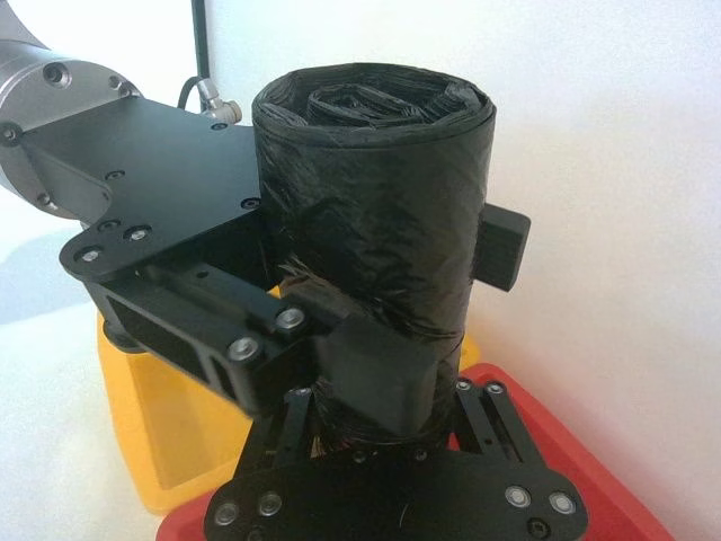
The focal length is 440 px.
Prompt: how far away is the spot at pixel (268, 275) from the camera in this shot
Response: About 0.124m.

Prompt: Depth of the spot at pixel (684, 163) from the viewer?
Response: About 0.219m.

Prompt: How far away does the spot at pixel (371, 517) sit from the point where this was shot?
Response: About 0.099m.

